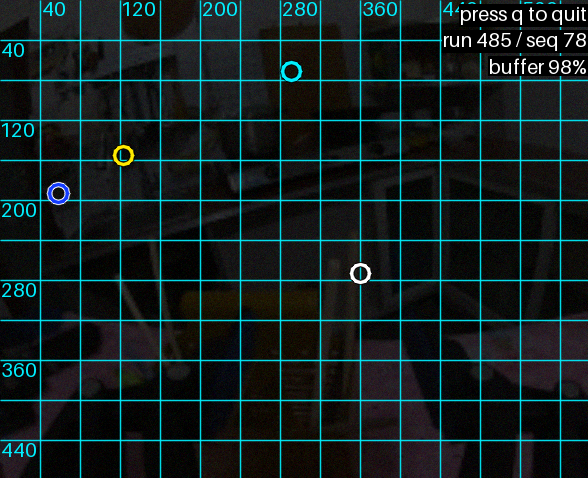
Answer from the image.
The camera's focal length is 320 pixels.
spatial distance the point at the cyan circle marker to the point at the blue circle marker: 4 feet
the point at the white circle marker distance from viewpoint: 4 feet
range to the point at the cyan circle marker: 5 feet
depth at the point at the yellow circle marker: 4 feet
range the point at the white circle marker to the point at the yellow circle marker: 4 feet
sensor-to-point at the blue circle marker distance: 4 feet
